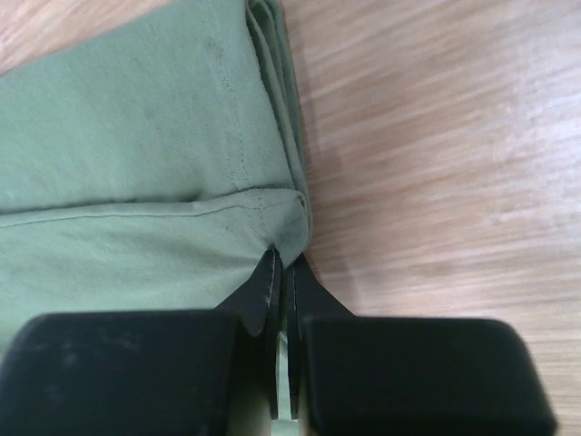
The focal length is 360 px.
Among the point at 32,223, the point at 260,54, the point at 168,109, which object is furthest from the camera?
the point at 32,223

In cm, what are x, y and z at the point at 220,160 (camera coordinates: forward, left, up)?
(14.0, 2.8, 2.3)

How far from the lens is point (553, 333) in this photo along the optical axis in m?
0.127

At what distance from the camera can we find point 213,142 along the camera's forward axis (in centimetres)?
13.8

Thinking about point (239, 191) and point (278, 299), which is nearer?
point (278, 299)

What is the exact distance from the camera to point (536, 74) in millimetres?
97

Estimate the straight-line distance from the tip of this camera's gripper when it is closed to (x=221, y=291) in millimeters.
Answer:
41

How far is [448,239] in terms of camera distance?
12.6 centimetres

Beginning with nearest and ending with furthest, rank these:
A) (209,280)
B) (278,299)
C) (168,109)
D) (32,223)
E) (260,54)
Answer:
(278,299), (260,54), (168,109), (209,280), (32,223)

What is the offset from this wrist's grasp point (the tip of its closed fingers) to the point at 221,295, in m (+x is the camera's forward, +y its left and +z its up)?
(0.022, 0.031, -0.020)

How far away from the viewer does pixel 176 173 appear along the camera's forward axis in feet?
0.493

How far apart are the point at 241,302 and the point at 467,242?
82mm

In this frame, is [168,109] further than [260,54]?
Yes

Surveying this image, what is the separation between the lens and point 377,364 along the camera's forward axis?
32 millimetres

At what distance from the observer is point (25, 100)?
0.159 m

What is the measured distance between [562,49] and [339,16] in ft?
0.200

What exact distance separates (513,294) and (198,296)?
0.136 metres

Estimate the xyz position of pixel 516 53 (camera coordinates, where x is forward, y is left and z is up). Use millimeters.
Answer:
(96, -62, 45)

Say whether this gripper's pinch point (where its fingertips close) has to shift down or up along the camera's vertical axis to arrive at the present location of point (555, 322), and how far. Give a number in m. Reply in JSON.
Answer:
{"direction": "down", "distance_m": 0.019}

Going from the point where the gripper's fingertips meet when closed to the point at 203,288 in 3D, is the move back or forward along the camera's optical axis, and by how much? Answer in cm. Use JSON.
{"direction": "forward", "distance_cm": 2.3}

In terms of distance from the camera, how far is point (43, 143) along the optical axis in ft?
0.551

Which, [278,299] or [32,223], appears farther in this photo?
[32,223]

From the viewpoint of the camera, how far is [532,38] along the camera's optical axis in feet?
0.309

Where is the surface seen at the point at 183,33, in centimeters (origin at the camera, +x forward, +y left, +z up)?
(12.3, 3.8, 6.4)

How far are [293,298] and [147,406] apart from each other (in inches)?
2.63

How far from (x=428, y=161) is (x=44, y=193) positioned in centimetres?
18.5

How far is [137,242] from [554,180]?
0.167 meters
